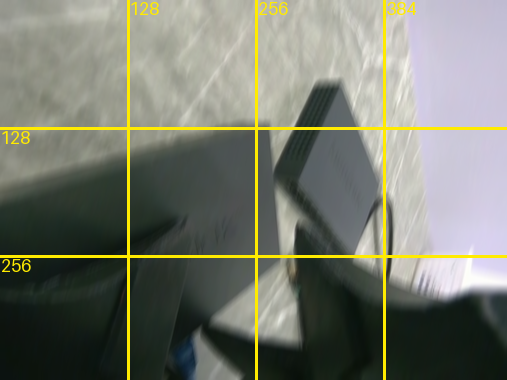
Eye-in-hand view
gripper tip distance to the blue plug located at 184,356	8.7 cm.
